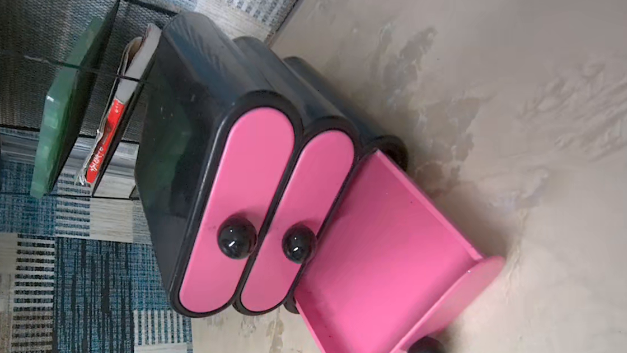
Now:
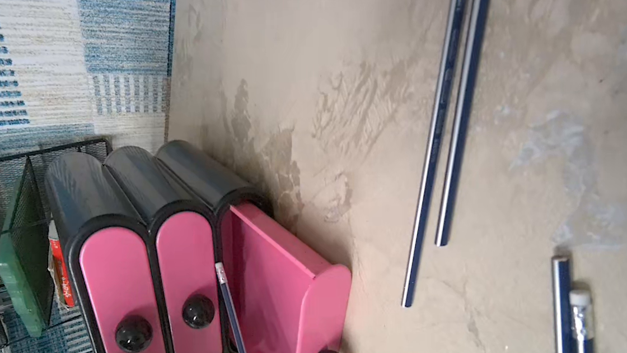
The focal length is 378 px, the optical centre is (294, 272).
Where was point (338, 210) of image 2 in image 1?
[513, 202]
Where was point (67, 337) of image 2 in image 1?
[58, 213]
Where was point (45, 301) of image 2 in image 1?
[57, 165]
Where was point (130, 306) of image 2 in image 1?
[245, 205]
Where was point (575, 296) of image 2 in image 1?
out of view
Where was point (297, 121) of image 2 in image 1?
[499, 94]
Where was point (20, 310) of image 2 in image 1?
[41, 161]
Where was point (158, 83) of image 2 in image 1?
out of view
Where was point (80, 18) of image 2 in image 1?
out of view
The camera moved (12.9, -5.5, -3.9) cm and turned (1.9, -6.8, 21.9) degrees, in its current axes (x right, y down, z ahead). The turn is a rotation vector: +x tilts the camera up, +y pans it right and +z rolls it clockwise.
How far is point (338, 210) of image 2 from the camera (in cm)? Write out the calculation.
Same point in image 1: (513, 202)
Lens distortion: small
Corrected for the turn = (513, 202) rotated by (-1.9, 6.8, -21.9) degrees = (530, 120)
Parallax in x = 530 - 338 = 192 px
Pixels from centre = 530 - 294 = 236 px
Depth = (focal length * move right - pixels from centre * move ahead) / parallax = (378 * 12.9 - 236 * (-3.9)) / 192 = (4876.2 - (-920.4)) / 192 = 5796.6 / 192 = 30.2 cm
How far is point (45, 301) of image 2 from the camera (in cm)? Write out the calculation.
Same point in image 1: (57, 165)
Lens distortion: small, but non-square pixels can throw off triangulation
Depth ~ 70.8 cm
